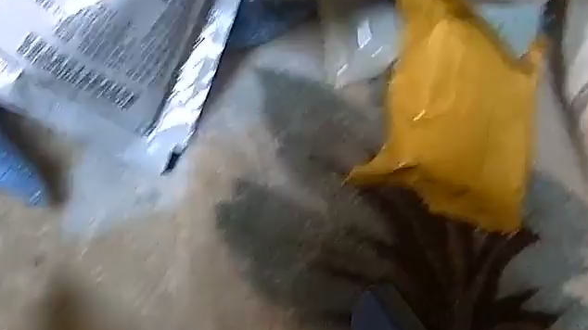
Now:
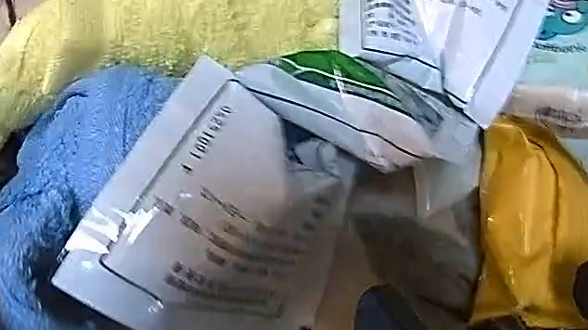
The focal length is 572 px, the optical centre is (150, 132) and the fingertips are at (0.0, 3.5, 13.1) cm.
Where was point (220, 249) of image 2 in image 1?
[66, 26]
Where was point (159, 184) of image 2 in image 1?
out of view
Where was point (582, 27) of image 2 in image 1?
out of view
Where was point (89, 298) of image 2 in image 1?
out of view
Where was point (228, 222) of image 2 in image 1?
[76, 3]
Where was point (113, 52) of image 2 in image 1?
out of view
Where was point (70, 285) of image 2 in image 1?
out of view
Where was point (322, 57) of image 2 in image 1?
out of view
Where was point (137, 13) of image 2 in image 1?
out of view
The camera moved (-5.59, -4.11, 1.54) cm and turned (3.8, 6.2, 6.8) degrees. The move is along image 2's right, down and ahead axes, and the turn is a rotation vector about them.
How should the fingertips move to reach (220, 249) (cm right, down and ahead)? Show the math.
Same point in image 1: (66, 26)
Lens distortion: small
Corrected for the turn = (66, 26) rotated by (-3.8, -6.2, -6.8) degrees = (-7, 77)
Parallax in x = -7 - 220 = -227 px
Pixels from centre = -7 - 150 = -157 px
Depth = (focal length * move right - pixels from centre * move ahead) / parallax = (572 * (-5.59) - (-157) * 1.54) / (-227) = (-3197.48 - (-241.78)) / (-227) = -2955.7 / (-227) = 13.0 cm
Right of the camera = (x - centre x) * depth / focal length = (220 - 150) * 13.0 / 572 = 1.6 cm
Down from the camera = (y - centre y) * depth / focal length = (249 - 132) * 13.0 / 572 = 2.7 cm
Offset = (right, down, depth) - fingertips = (1.6, 2.7, 13.0) - (0.0, 3.5, 13.1) = (1.6, -0.8, -0.1) cm
Between the fingers? yes
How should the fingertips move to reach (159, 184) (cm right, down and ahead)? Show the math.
Same point in image 1: out of view, so can't triangulate
Depth by eye ~ 13.1 cm
Right of the camera = (x - centre x) * depth / focal length = (159 - 150) * 13.1 / 572 = 0.2 cm
Down from the camera = (y - centre y) * depth / focal length = (184 - 132) * 13.1 / 572 = 1.2 cm
Offset = (right, down, depth) - fingertips = (0.2, 1.2, 13.1) - (0.0, 3.5, 13.1) = (0.2, -2.3, 0.0) cm
Between the fingers? no
